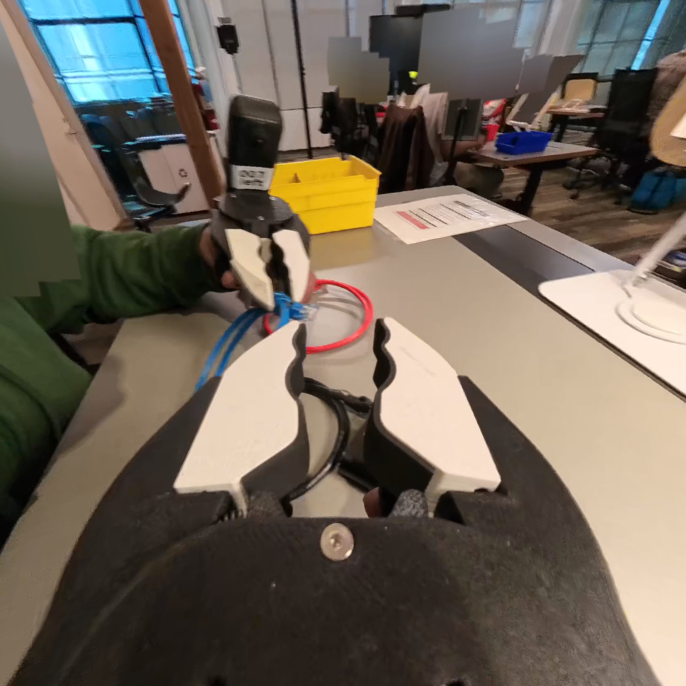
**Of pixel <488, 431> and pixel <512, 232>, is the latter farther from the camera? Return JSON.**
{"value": true}

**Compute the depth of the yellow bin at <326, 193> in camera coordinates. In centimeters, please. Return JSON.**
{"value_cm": 54.8}

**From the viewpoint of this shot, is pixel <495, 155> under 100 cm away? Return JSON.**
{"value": false}

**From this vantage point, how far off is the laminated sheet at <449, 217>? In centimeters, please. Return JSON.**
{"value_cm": 63.6}

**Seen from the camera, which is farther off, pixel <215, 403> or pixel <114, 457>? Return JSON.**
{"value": "pixel <114, 457>"}

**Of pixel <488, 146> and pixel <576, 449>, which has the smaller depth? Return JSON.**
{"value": "pixel <576, 449>"}

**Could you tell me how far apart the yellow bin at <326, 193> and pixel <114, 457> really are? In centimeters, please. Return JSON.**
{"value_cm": 51.5}

